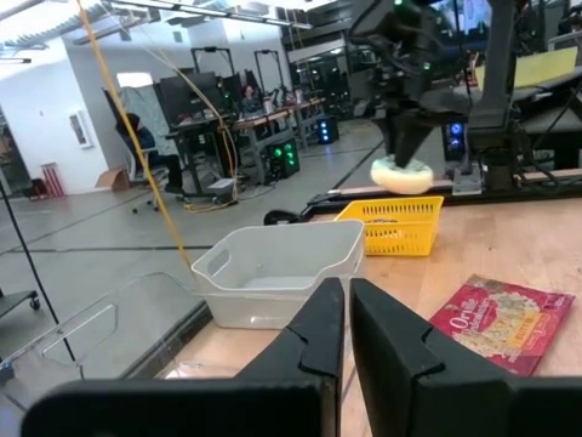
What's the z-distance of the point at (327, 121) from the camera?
about 5.68 m
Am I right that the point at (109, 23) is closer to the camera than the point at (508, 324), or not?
no
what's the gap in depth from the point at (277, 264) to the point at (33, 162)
about 5.16 m
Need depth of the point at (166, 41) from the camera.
about 5.19 m
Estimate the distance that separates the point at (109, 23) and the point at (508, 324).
about 5.80 m
